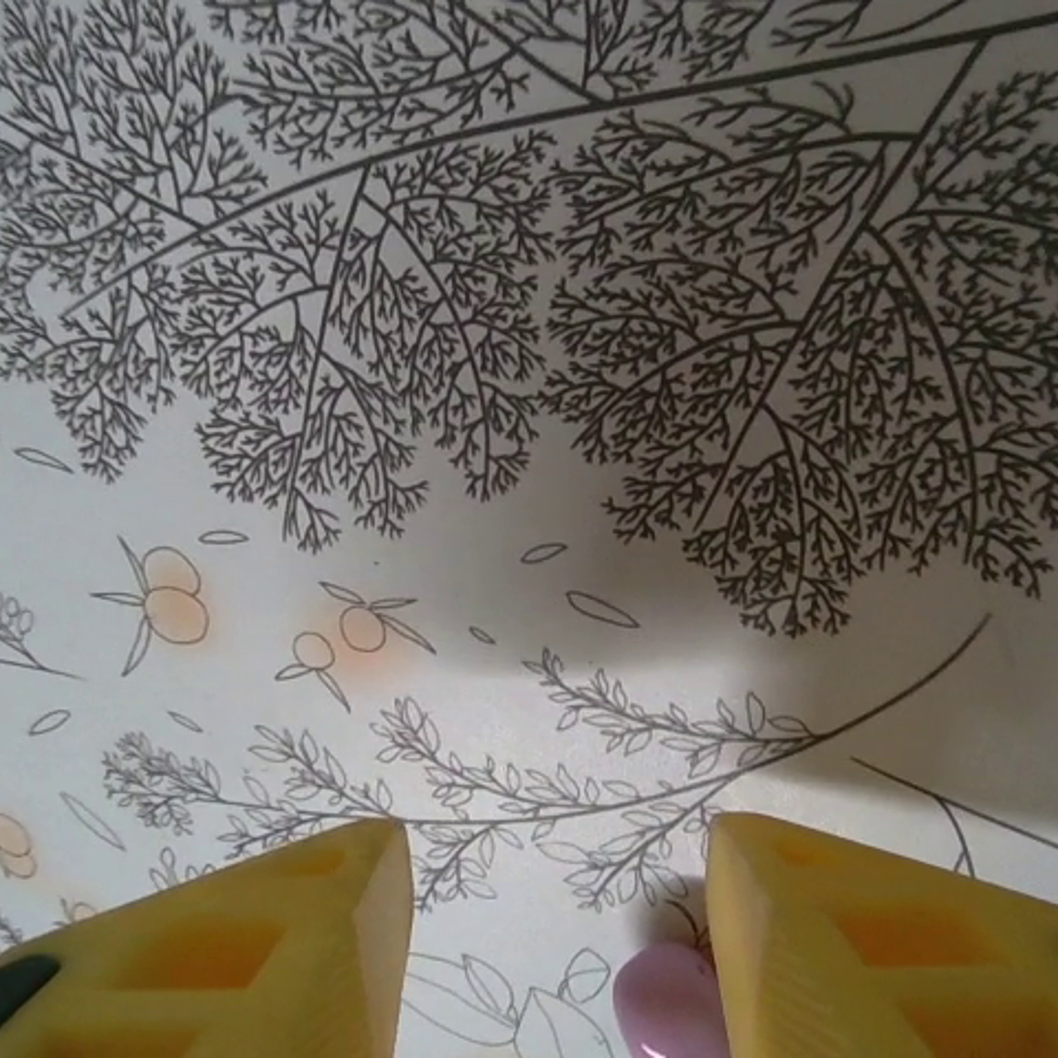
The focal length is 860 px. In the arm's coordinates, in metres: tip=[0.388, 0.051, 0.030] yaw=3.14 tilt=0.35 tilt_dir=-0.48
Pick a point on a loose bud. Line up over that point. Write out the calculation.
Loose bud: pixel (657, 1010)
Going straight down, the gripper lands at: (600, 770)
Error right in the picture ~ 0.010 m
Error up in the picture ~ -0.028 m
Picture right, in the arm's axes = (cos(yaw), sin(yaw)) = (cos(3.14), sin(3.14)) = (-1.000, 0.002)
Picture up, in the arm's axes = (-sin(yaw), cos(yaw)) = (-0.002, -1.000)
Move = error right * picture right + error up * picture up = 0.010 * (-1.000, 0.002) + (-0.028) * (-0.002, -1.000) = (-0.010, 0.028) m
Target = tip + move = (0.388, 0.051) + (-0.010, 0.028) = (0.378, 0.079) m
Distance to move = sqrt((-0.010)**2 + 0.028**2) = 0.030 m
Lined up before moving (within 0.02 m)? 0.030 >= 0.02, so no
